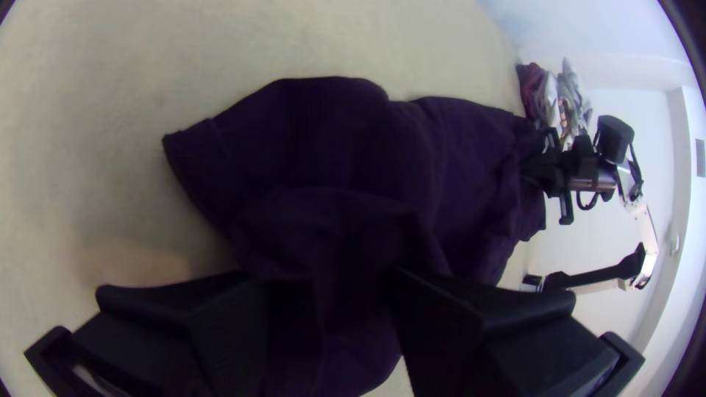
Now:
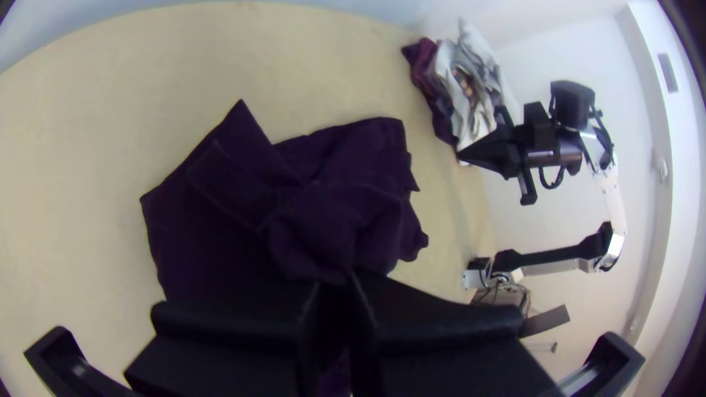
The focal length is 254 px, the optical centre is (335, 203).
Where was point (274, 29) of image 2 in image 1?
[457, 0]
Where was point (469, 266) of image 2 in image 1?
[524, 281]
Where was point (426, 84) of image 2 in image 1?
[532, 104]
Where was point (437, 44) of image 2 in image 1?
[546, 73]
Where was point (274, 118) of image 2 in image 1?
[469, 81]
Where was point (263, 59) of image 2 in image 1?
[457, 22]
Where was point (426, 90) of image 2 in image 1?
[530, 109]
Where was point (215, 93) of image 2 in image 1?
[433, 27]
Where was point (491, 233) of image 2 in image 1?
[539, 257]
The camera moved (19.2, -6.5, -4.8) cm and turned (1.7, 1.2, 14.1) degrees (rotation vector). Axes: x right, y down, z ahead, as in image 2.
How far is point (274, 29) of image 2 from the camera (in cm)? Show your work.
In image 1: (457, 0)
Lens distortion: too large to triangulate
Estimated depth ≈ 31.6 cm
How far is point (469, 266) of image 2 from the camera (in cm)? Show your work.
In image 1: (524, 281)
Lens distortion: too large to triangulate
Estimated depth ≈ 57.8 cm
